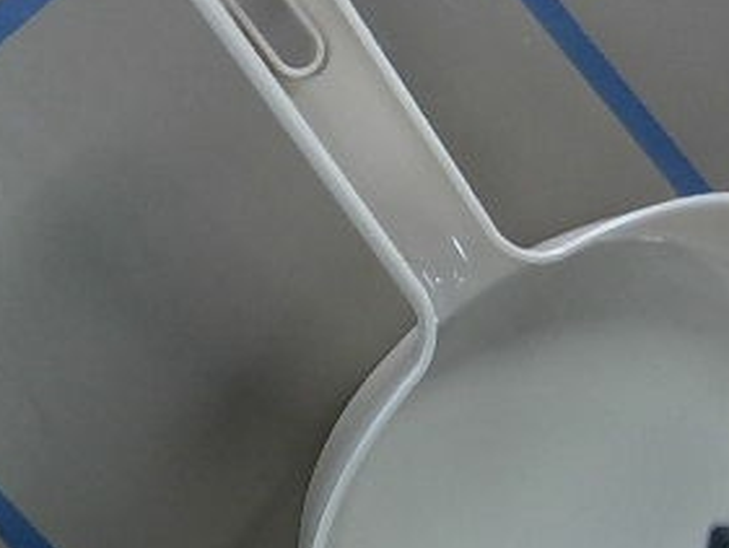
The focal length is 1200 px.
What's the distance from my viewpoint to the spot at column 330, row 105? (in cm) Answer in a sentence. The estimated depth of the spot at column 330, row 105 from the camera is 38.2 cm.
how far apart the spot at column 107, row 149 and the spot at column 634, row 112
(in cm) Answer in a sentence. distance from the spot at column 107, row 149 to the spot at column 634, row 112 is roughly 17.6 cm
Estimate the true distance between the spot at column 159, row 453 and the spot at column 330, row 105. (in cm) Answer in a sentence. The segment joining the spot at column 159, row 453 and the spot at column 330, row 105 has a length of 12.3 cm.
How far is the spot at column 621, row 133 from me, looking through this camera? (in cm) Answer in a sentence. The spot at column 621, row 133 lies at roughly 41.0 cm from the camera.
